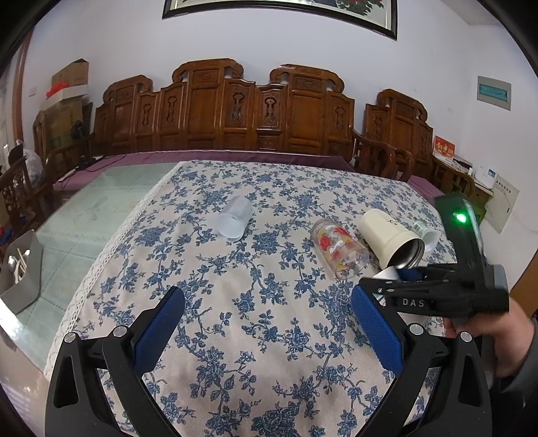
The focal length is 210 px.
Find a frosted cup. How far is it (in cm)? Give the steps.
Position in the image: (234, 217)
Edges: (222, 211), (248, 222)
Size in pixels = √((248 − 222)² + (222 − 211)²) = 28 px
Actual size ≈ 5.2 cm
Depth = focal length × actual size / size in pixels = 210 × 5.2 / 28 = 39.0 cm
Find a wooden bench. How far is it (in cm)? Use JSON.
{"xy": [235, 111], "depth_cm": 122.5}
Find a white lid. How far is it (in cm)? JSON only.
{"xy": [430, 236], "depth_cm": 37.5}
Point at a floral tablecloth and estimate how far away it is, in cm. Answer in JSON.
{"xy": [235, 269], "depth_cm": 32.5}
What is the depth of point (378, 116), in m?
1.23
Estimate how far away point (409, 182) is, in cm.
108.0
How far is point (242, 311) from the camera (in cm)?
26.2
